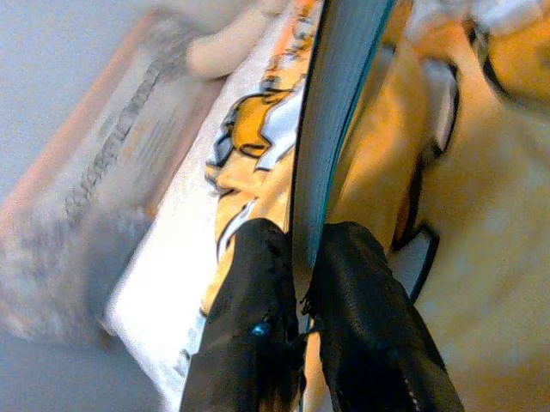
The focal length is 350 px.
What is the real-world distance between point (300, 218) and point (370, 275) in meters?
0.020

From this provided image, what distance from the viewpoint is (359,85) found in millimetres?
61

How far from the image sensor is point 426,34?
0.295m

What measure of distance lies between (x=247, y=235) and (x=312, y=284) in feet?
0.064

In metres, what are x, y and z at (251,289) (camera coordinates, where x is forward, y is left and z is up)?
(0.067, 0.004, -0.017)

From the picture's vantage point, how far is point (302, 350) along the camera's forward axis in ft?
0.229

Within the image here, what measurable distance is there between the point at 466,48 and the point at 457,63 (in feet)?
0.039

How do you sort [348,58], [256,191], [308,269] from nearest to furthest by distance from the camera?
[348,58] → [308,269] → [256,191]

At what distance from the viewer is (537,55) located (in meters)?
0.193

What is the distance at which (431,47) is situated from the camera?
0.278 metres

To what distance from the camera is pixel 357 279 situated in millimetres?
69

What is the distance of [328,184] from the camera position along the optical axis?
7.4 cm

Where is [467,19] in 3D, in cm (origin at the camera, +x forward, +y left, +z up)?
(26.0, -14.5, 13.9)

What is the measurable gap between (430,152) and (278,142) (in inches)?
7.45

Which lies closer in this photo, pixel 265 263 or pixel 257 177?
pixel 265 263

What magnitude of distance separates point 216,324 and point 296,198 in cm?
3.1

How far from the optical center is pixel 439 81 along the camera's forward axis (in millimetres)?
256

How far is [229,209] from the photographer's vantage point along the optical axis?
41.4 cm

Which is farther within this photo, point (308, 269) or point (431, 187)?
point (431, 187)

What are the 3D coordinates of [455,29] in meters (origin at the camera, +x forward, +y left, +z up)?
(0.266, -0.140, 0.134)

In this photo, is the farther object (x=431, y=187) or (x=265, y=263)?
(x=431, y=187)

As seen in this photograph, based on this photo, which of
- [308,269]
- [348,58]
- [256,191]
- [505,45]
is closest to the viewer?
[348,58]

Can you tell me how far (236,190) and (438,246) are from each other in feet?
0.833
